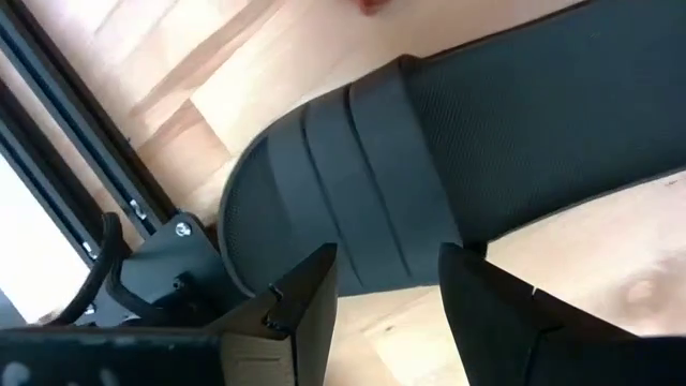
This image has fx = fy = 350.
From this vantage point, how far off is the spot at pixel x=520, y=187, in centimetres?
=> 16.5
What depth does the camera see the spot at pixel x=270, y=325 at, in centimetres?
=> 6.2
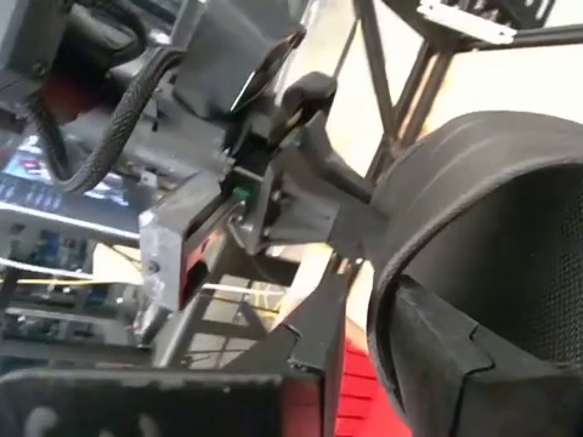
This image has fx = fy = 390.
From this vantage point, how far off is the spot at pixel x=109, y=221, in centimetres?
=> 80.1
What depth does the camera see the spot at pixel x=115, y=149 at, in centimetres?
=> 19.7
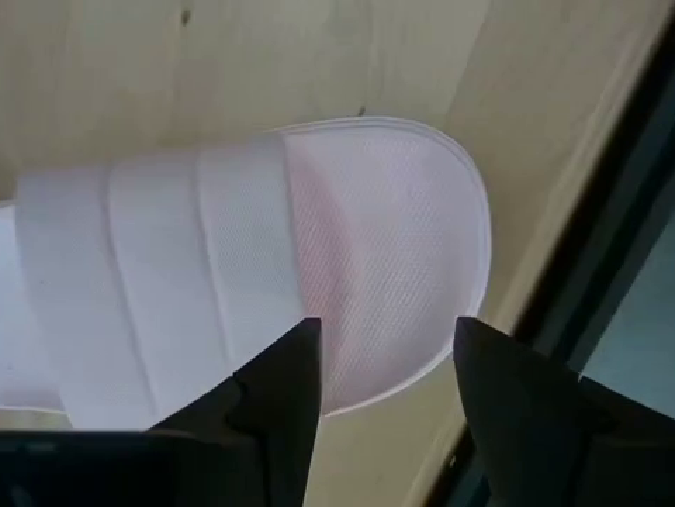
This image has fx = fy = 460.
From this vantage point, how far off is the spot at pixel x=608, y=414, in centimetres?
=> 6.1
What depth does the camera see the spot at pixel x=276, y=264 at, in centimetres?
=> 13.5
